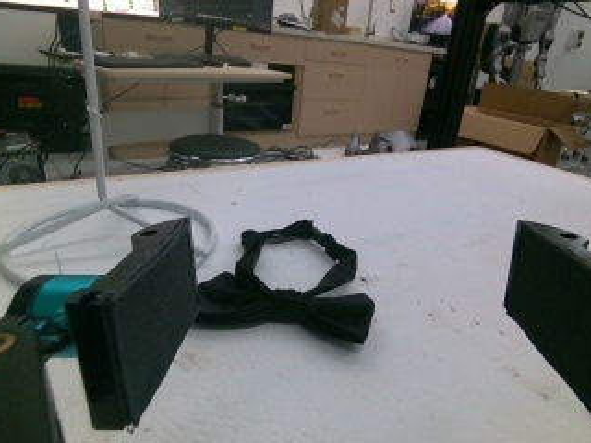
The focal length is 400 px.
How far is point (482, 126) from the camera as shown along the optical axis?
197.6cm

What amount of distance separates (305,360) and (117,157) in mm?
1846

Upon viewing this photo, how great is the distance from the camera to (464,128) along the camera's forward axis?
2.04 m

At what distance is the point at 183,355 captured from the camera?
19.0cm

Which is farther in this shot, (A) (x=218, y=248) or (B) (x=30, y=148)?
(B) (x=30, y=148)

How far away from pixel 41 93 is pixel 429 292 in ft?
8.48

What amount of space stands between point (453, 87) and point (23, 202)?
4.670 ft

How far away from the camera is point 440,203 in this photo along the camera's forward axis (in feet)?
1.37

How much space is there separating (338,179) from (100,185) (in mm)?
262

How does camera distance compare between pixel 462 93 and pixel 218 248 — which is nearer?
pixel 218 248

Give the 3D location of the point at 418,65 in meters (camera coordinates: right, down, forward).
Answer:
(1.055, -1.337, 3.372)

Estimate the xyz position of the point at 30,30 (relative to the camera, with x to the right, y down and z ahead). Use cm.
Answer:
(-159.6, -115.4, 245.3)

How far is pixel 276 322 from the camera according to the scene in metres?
0.22

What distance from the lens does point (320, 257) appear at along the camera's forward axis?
0.29 m

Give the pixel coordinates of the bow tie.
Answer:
(294, 294)

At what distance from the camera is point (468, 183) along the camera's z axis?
492 mm

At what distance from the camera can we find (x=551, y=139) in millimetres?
1856

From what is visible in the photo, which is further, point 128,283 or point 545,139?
point 545,139
